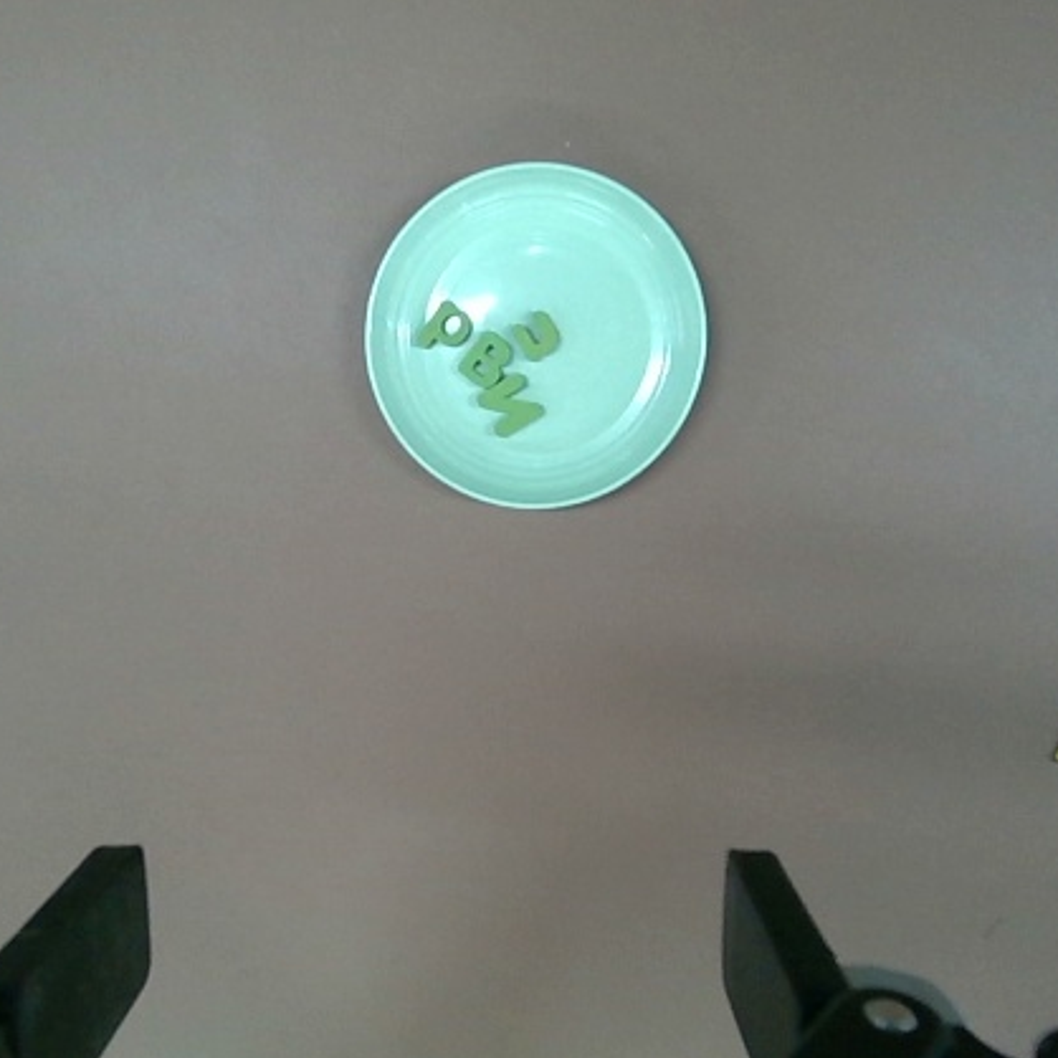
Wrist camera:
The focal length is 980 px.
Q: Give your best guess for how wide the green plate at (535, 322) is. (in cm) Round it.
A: 20 centimetres
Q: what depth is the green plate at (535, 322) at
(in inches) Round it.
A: 23 inches
